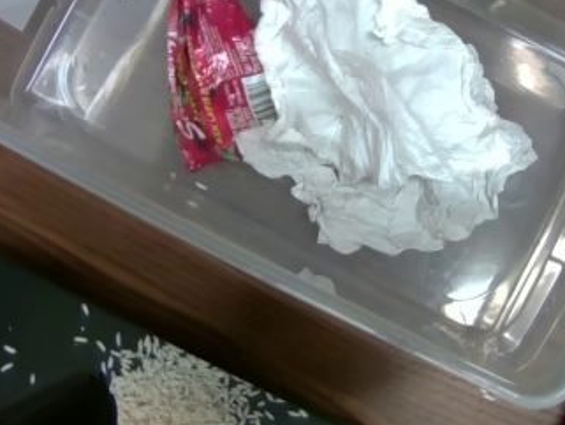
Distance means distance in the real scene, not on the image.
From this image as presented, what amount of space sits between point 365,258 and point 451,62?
115 mm

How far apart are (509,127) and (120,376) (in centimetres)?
24.8

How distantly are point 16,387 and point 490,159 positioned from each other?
28.2cm

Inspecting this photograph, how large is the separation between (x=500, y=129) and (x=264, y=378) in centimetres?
18.4

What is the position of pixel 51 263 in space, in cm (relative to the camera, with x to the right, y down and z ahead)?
(-12.5, 2.8, 34.5)

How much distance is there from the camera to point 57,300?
1.109 feet

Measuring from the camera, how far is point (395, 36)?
0.298 m

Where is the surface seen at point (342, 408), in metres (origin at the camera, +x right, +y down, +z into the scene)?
(0.033, 0.106, 0.312)

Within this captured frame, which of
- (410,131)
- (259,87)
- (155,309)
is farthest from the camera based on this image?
(155,309)

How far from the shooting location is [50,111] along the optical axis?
0.348 meters

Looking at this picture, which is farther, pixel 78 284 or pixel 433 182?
pixel 78 284

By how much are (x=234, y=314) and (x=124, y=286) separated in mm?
64

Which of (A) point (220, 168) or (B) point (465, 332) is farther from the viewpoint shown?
(A) point (220, 168)

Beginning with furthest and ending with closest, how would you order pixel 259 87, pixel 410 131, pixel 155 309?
pixel 155 309, pixel 259 87, pixel 410 131

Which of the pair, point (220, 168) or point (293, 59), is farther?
point (220, 168)

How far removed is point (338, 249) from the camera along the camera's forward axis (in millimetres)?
306

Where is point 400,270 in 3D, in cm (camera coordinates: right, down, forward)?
(6.5, 3.2, 30.9)

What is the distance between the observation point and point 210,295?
32.9 centimetres

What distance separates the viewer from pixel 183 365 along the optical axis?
32.3 cm

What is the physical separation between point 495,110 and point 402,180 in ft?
0.230

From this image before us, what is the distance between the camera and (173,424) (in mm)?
323

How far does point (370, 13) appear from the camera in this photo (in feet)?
0.987

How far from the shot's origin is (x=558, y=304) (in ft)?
0.963
